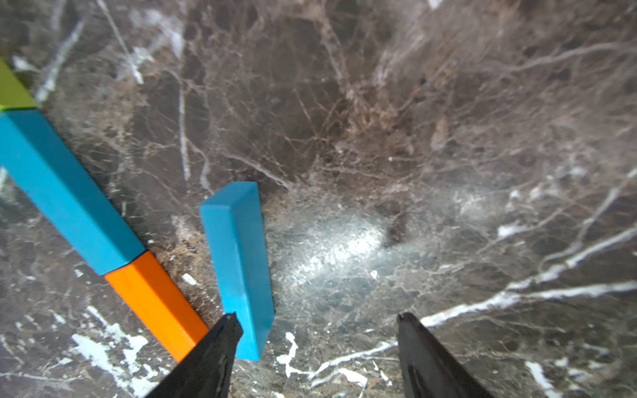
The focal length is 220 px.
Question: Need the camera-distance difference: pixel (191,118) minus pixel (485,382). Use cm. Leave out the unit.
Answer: -3.5

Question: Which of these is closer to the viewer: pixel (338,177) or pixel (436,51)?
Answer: pixel (436,51)

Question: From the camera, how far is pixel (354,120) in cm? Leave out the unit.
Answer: 9.8

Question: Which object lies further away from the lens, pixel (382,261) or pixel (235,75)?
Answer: pixel (382,261)

